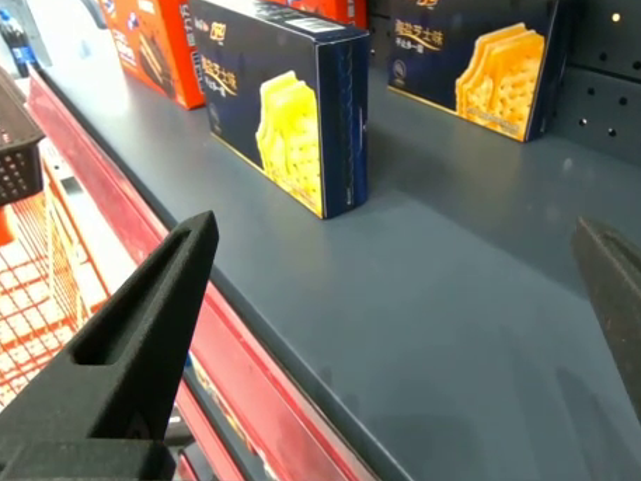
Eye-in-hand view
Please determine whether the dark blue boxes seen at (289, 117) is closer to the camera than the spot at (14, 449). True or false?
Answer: false
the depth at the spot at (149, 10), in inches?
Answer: 21.6 in
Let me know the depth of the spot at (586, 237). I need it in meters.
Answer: 0.107 m
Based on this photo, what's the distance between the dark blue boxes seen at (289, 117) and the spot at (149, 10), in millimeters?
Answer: 309 mm
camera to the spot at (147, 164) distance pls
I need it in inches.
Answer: 18.5 in
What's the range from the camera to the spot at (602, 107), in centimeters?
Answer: 44.9 cm
